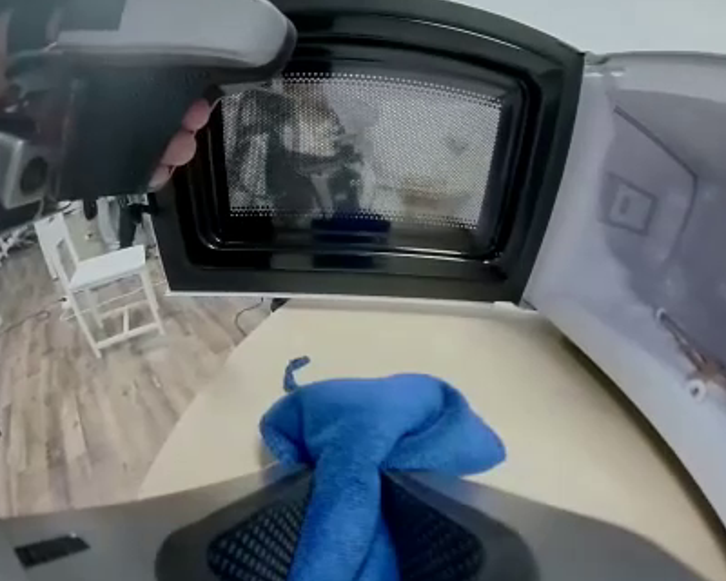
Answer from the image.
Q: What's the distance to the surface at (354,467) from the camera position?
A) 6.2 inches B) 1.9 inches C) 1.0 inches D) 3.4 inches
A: D
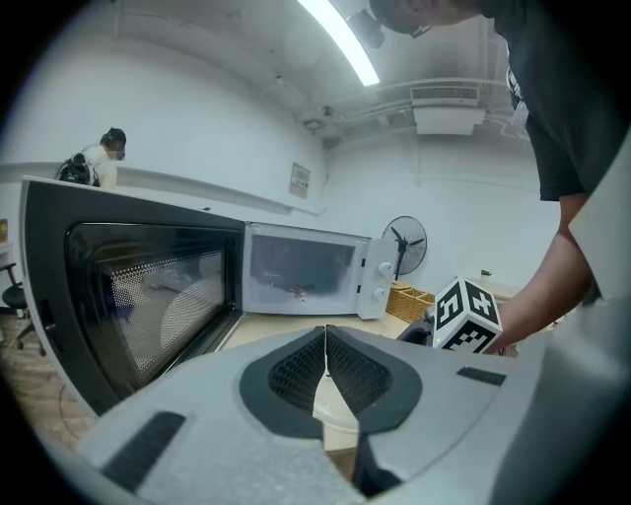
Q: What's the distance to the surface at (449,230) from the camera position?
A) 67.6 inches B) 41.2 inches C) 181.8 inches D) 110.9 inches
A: A
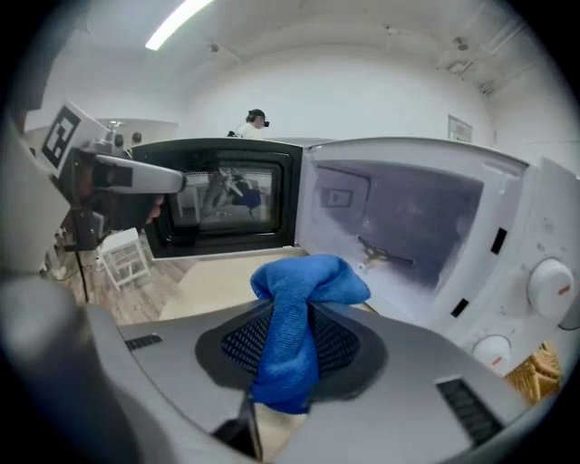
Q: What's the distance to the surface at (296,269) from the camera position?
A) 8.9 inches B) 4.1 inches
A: B
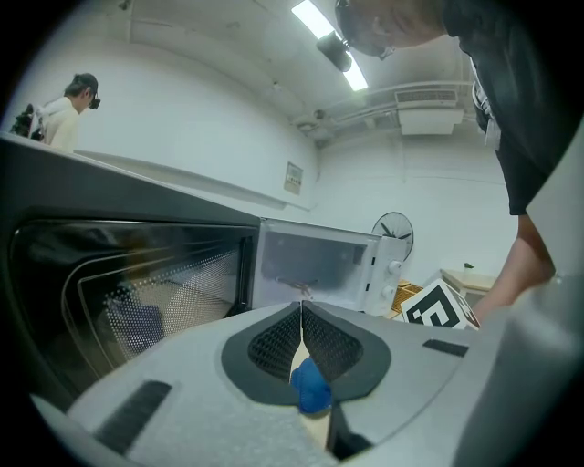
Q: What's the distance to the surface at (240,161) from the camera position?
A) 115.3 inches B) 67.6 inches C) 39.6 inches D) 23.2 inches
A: B
